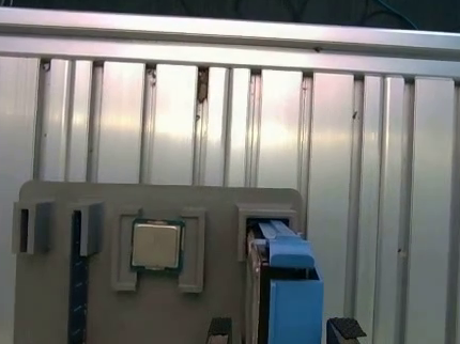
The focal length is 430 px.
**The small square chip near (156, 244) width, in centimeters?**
3.5cm

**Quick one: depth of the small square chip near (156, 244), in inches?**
11.7in

